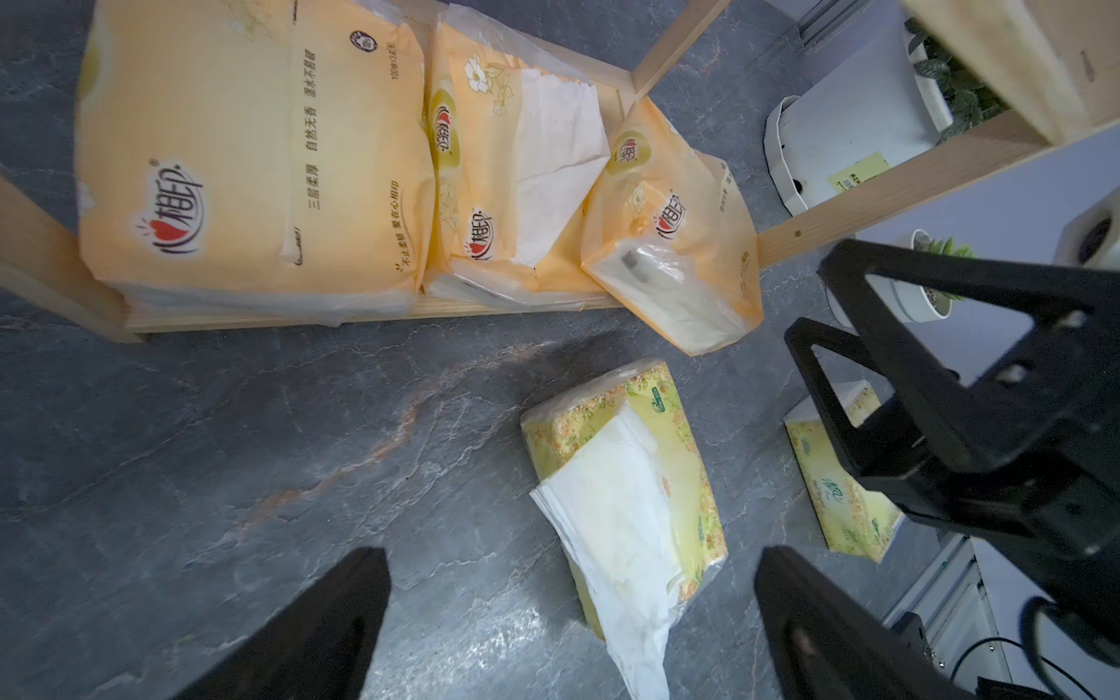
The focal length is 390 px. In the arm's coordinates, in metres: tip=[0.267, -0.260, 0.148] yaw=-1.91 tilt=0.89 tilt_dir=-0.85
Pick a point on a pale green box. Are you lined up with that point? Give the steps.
Pale green box: pixel (630, 485)
Going straight down, the gripper lands at: (432, 513)
Error right in the image ≈ 0.088 m
Error up in the image ≈ 0.012 m
Image right, in the arm's axes = (cos(yaw), sin(yaw)) = (cos(-1.91), sin(-1.91)) = (-0.333, -0.943)
Image up, in the arm's axes = (-sin(yaw), cos(yaw)) = (0.943, -0.333)
Move = error right × image right + error up × image up = 0.088 × (-0.333, -0.943) + 0.012 × (0.943, -0.333) = (-0.018, -0.087) m
Target = tip + move = (0.267, -0.260) + (-0.018, -0.087) = (0.249, -0.347) m
Distance to move = √((-0.018)² + (-0.087)²) = 0.089 m
Lined up (within 0.02 m)? 0.089 ≥ 0.02, so no
